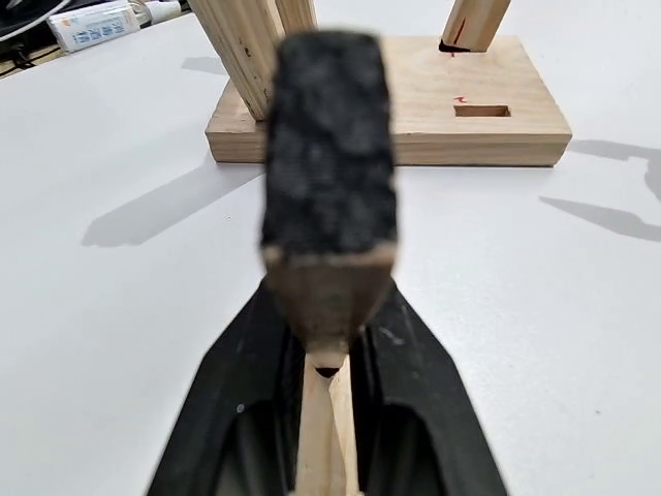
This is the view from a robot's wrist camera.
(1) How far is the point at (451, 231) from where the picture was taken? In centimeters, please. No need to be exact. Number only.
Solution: 18
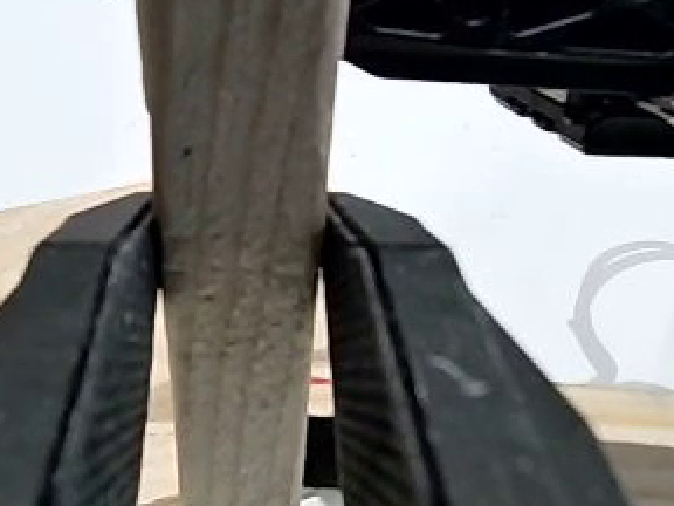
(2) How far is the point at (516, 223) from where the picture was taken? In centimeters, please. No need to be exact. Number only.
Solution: 35
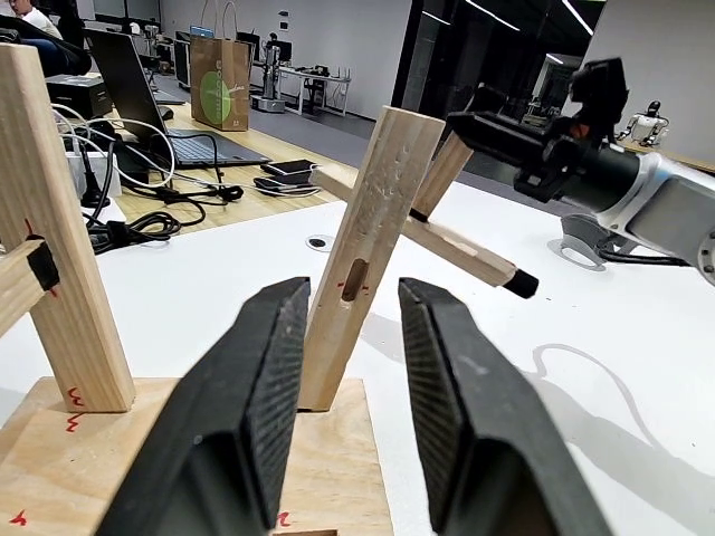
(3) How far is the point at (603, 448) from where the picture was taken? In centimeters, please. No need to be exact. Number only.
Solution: 30
